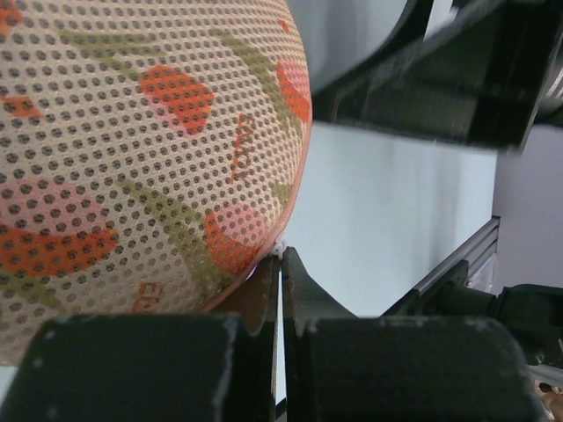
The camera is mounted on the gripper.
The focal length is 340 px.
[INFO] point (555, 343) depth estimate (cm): 35
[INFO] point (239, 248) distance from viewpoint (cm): 11
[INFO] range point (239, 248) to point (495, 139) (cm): 12
